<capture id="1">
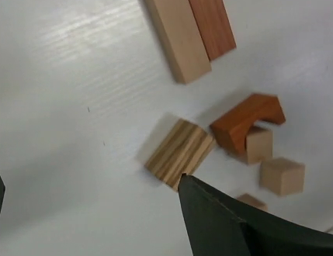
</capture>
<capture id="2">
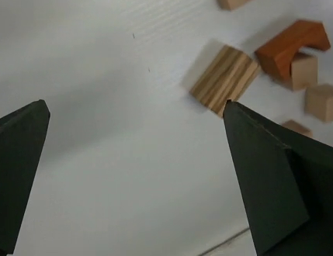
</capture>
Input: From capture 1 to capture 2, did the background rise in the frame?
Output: yes
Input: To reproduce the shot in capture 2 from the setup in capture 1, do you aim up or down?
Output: down
